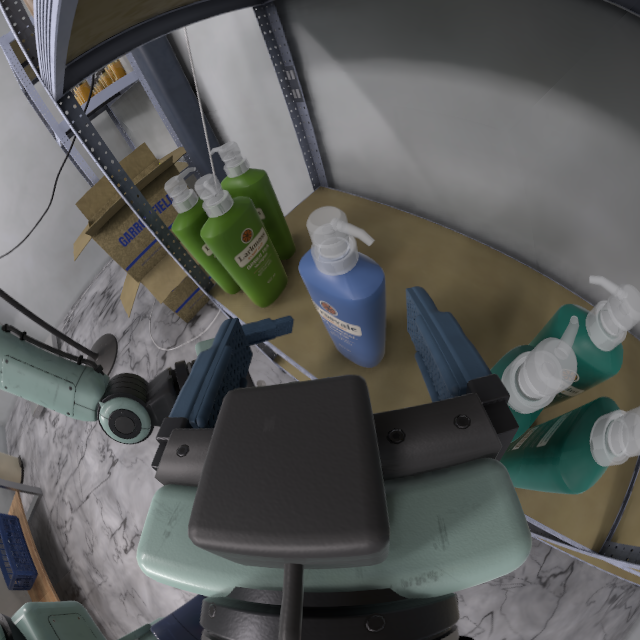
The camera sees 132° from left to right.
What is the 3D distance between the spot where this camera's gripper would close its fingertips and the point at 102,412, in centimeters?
24.8

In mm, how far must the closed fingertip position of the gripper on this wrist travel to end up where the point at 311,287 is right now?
123

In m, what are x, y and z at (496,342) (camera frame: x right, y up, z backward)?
(0.278, -0.035, -0.378)

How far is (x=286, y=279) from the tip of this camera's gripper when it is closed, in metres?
0.373

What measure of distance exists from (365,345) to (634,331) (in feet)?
1.918

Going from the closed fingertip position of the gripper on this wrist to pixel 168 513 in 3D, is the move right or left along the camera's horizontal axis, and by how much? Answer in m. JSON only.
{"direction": "left", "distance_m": 0.041}

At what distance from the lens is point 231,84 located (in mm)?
533

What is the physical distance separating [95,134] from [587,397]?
84.9 cm

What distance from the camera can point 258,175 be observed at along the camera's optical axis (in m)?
0.399

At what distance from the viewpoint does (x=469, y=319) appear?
16.07 inches

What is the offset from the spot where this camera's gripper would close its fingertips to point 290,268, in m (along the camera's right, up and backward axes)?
(-0.061, 0.104, -0.387)

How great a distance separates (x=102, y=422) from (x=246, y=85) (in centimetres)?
76.5

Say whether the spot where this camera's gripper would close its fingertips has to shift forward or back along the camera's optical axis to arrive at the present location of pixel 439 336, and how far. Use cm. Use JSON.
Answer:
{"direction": "back", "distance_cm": 5.1}

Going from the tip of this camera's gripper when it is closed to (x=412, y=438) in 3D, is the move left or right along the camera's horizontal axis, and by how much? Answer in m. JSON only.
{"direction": "right", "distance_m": 0.020}

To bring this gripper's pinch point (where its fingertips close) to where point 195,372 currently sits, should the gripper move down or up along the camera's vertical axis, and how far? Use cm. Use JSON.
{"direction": "down", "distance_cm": 2.2}

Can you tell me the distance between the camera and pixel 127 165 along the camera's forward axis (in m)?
0.777

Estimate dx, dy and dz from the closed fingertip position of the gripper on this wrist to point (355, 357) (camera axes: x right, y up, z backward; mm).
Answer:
(47, -51, -228)

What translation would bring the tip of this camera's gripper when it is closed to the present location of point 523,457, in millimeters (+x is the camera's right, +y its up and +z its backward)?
(197, -133, -41)

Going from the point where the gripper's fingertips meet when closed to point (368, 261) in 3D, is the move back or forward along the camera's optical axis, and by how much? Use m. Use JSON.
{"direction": "forward", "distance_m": 0.099}

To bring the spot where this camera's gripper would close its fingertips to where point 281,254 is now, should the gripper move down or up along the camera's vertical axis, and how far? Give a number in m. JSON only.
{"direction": "up", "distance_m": 0.133}
